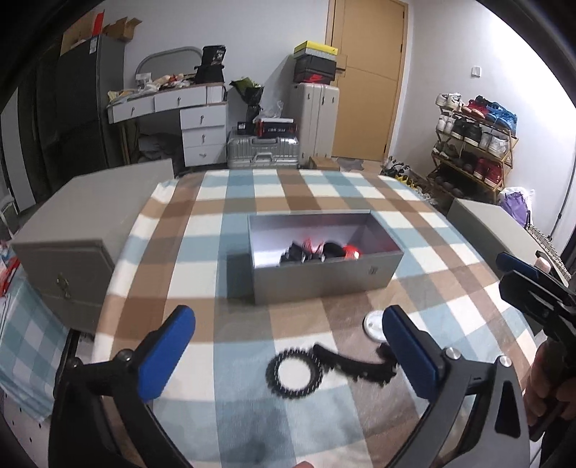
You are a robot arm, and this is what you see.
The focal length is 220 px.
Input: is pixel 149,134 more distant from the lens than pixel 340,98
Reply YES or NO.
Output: NO
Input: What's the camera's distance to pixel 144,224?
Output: 35 cm.
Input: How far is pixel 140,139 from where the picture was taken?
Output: It's roughly 140 cm from the lens.
